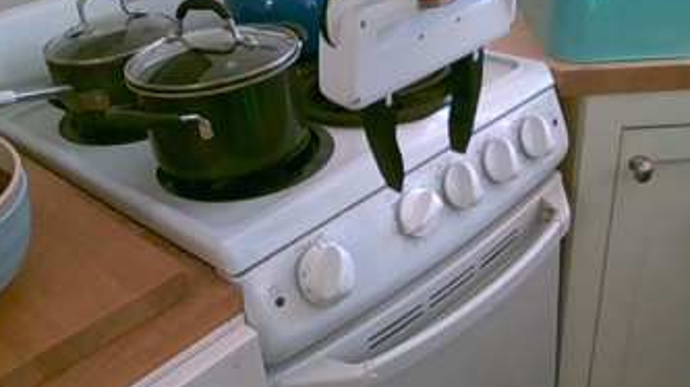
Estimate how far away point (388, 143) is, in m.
0.663
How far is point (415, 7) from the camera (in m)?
0.614
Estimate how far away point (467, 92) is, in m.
0.709
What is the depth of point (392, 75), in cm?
62.4
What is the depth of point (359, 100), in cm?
60.9
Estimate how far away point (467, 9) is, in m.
0.657
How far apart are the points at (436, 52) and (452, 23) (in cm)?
2.7
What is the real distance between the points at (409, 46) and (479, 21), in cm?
8.3
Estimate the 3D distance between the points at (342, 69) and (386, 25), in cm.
4.8
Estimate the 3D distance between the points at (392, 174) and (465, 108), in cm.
9.4
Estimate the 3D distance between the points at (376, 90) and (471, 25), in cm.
11.1
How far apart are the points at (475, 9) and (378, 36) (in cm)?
10.8
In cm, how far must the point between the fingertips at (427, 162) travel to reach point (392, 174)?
5.2
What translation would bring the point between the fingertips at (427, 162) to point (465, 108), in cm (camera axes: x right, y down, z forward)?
3.2, -4.7, -0.7
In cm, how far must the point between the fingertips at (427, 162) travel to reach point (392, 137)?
7.2
